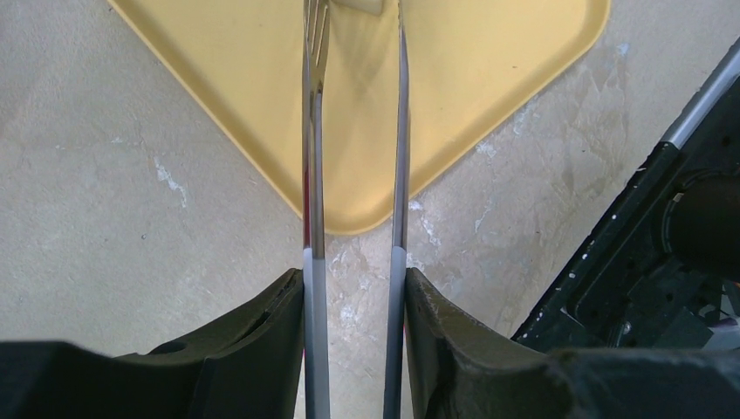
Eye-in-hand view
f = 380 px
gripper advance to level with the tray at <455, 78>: 12.2 cm.
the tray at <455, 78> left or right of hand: Right.
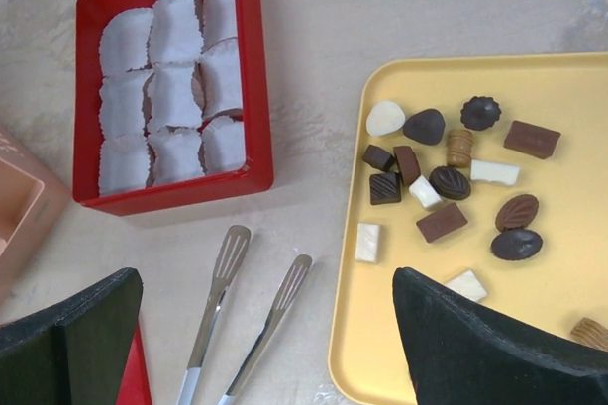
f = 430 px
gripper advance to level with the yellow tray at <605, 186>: 15.2 cm.
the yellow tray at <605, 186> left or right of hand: Right.
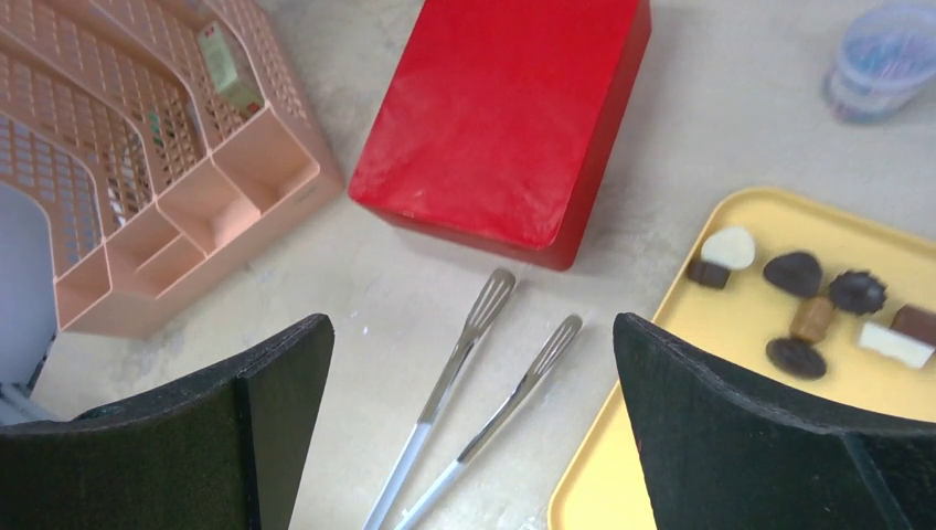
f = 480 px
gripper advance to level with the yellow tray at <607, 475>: 2.1 cm.
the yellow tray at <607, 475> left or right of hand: Right.
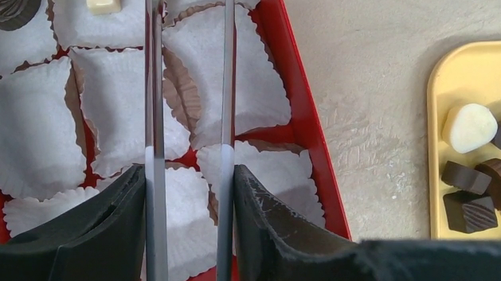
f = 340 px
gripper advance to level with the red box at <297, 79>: 6.2 cm.
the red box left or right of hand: Right.
